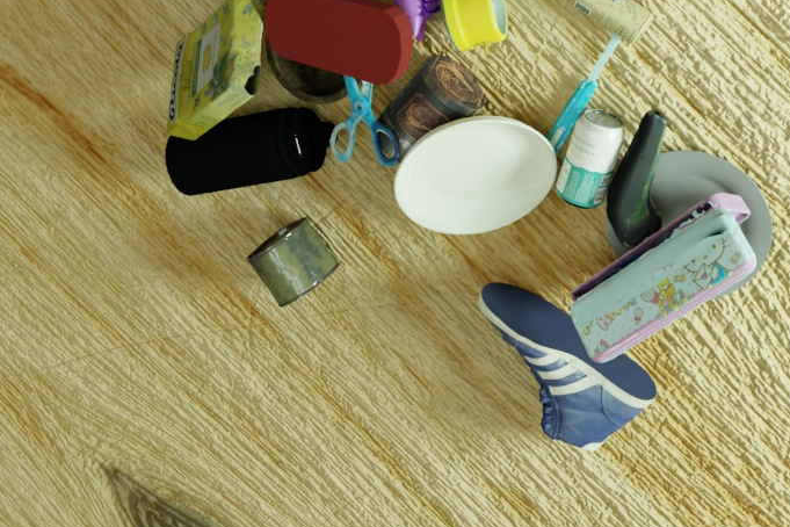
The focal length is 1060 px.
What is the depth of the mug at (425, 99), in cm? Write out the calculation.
Opposite edges: (381, 122), (469, 70)
Actual span parallel to the image plane ~ 11.5 cm
Span in pixels = sqrt((469 - 381)**2 + (122 - 70)**2) = 102 px
Depth = focal length * actual span / span in pixels = 1060 * 11.5 / 102 = 119.5 cm
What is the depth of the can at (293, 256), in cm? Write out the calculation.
Opposite edges: (263, 283), (325, 239)
Actual span parallel to the image plane ~ 9.4 cm
Span in pixels = sqrt((325 - 263)**2 + (283 - 239)**2) = 76 px
Depth = focal length * actual span / span in pixels = 1060 * 9.4 / 76 = 131.1 cm
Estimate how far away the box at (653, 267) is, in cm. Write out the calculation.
Opposite edges: (571, 321), (750, 213)
Actual span parallel to the image plane ~ 22.0 cm
Span in pixels = sqrt((750 - 571)**2 + (321 - 213)**2) = 209 px
Depth = focal length * actual span / span in pixels = 1060 * 22.0 / 209 = 111.6 cm
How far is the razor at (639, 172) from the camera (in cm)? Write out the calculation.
Opposite edges: (644, 115), (638, 243)
Actual span parallel to the image plane ~ 13.7 cm
Span in pixels = sqrt((644 - 638)**2 + (243 - 115)**2) = 128 px
Depth = focal length * actual span / span in pixels = 1060 * 13.7 / 128 = 113.5 cm
